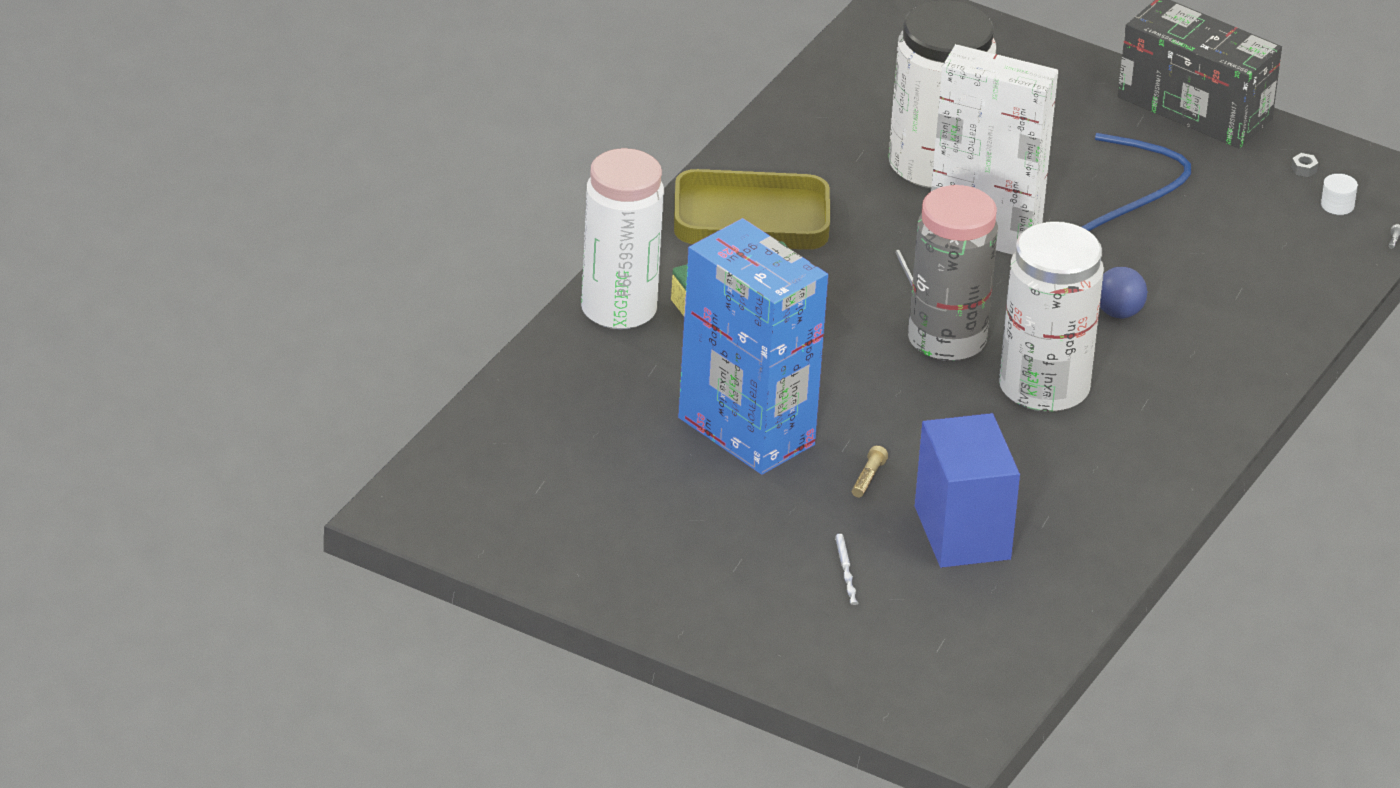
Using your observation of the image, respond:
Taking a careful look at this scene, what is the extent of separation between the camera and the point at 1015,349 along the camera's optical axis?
16.024 feet

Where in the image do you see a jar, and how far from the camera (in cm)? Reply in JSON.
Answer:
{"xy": [953, 273], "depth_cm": 489.8}

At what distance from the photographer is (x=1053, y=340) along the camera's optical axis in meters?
4.861

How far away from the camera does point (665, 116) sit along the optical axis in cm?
678.7

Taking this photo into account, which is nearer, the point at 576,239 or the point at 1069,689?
the point at 1069,689

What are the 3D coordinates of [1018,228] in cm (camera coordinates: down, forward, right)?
(-13.9, 506.2, 26.7)

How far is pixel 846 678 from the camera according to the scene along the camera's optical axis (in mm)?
4638

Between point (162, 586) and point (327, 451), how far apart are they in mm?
277

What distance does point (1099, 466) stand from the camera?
15.946 feet

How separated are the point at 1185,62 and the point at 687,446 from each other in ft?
2.111

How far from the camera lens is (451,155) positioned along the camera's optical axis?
6.708 meters

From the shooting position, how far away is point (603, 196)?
16.065 ft

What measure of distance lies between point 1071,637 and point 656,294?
1.666 feet

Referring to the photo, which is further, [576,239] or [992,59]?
[576,239]

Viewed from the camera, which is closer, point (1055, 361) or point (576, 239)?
point (1055, 361)

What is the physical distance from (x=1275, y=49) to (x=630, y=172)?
641 millimetres

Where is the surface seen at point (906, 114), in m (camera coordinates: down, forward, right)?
(-0.236, 5.113, 0.175)

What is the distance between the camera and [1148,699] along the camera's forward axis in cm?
603.3
